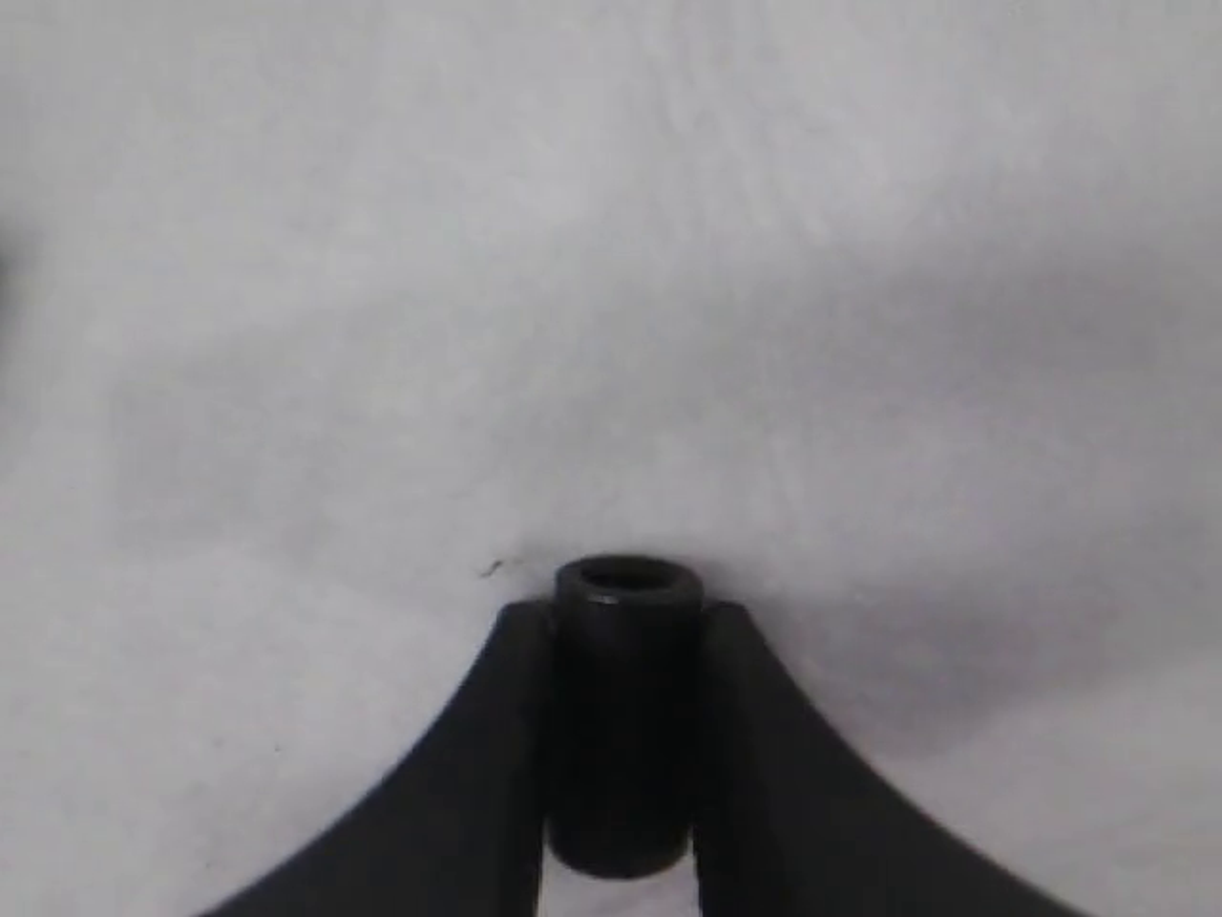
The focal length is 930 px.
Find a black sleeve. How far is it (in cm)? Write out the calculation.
Pixel: (625, 738)
Endpoints: (607, 878), (633, 556)
Size in pixels = √((633 - 607)² + (878 - 556)²) = 323 px
True size ≈ 3.8 cm
Depth = focal length · true size / size in pixels = 930 · 3.8 / 323 = 10.9 cm
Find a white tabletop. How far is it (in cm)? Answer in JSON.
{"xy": [613, 268], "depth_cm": 12.1}
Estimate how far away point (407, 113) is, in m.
0.12
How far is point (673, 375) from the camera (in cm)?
12.3
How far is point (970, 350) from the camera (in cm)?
12.1
